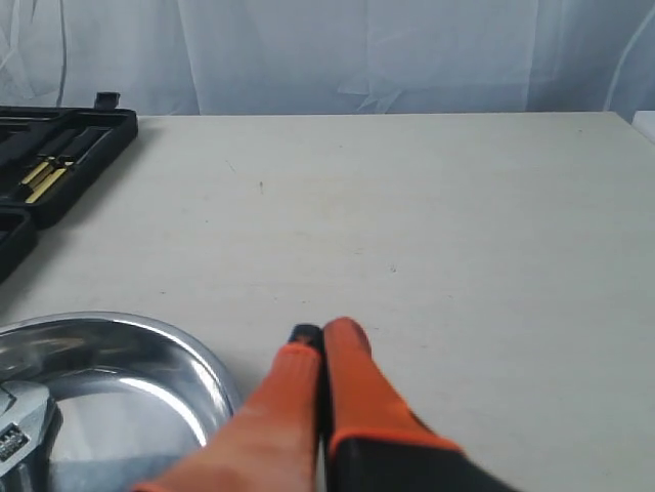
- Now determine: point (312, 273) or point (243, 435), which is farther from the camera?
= point (312, 273)
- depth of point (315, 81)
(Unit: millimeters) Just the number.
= 693
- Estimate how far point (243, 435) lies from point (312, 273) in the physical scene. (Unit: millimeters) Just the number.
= 334
